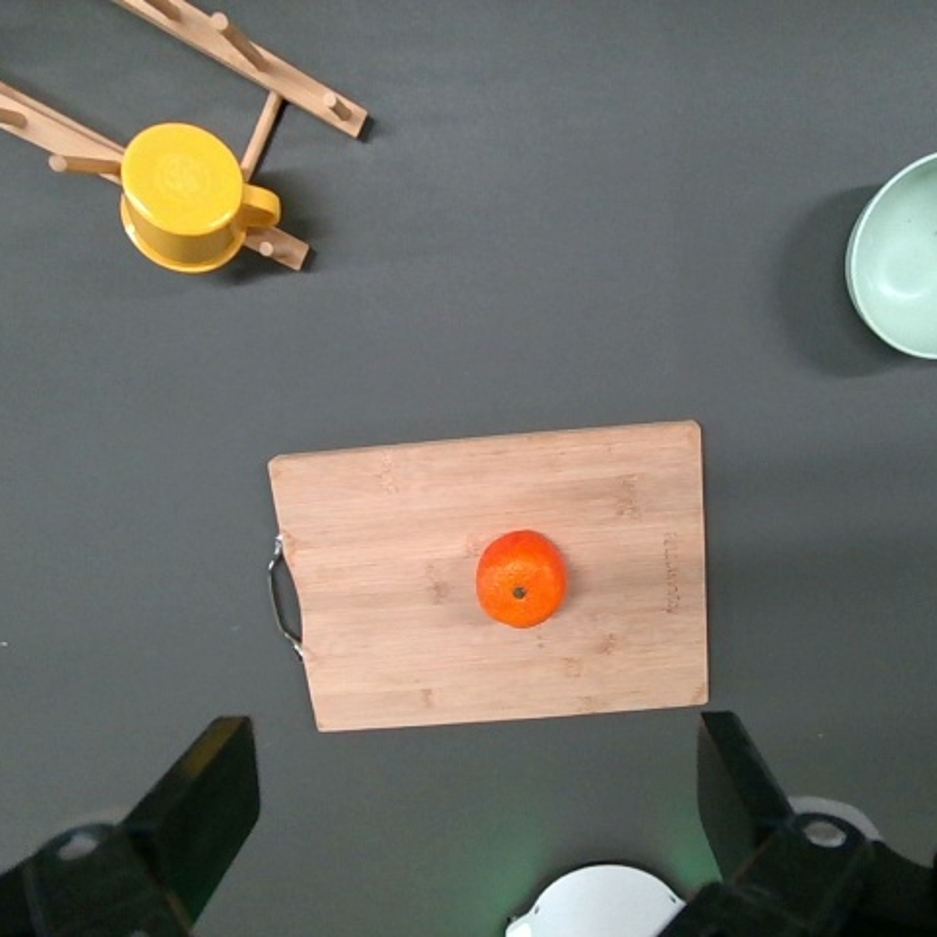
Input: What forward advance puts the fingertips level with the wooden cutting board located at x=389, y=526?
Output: 43.1 cm
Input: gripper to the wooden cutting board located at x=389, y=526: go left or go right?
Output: Left
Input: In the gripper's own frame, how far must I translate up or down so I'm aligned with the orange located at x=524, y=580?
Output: Down by 4.5 cm
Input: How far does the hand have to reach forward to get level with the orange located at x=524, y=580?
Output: 37.6 cm
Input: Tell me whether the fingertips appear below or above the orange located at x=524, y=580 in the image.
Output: Below
